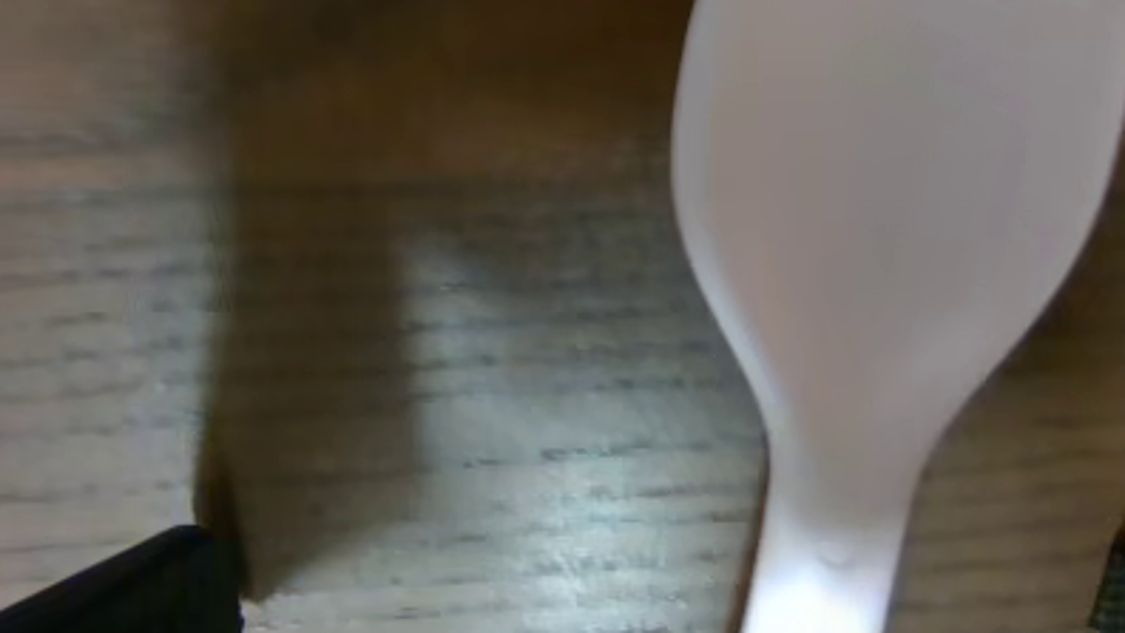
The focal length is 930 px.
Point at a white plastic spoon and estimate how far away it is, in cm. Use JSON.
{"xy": [916, 32], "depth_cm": 6.8}
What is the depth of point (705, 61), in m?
0.07
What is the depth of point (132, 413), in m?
0.09
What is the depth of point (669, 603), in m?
0.10
